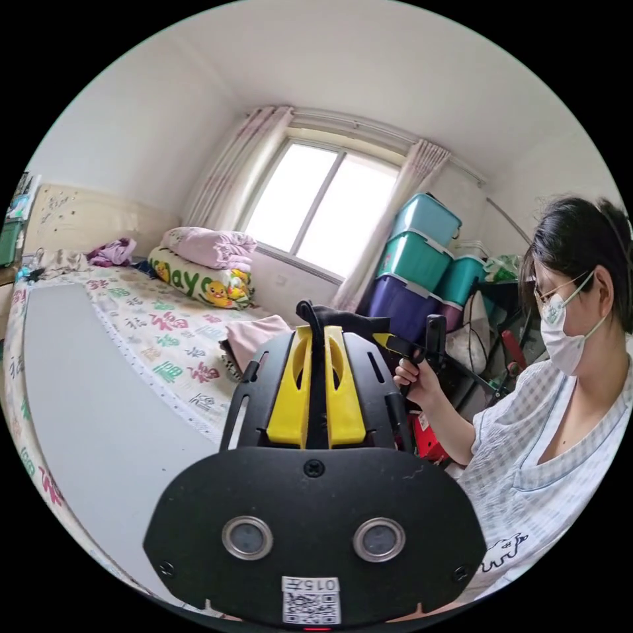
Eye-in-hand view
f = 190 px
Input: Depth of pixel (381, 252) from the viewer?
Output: 1.36 meters
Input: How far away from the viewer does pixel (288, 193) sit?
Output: 1.84 meters
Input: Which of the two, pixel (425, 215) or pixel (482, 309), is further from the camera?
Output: Pixel (425, 215)
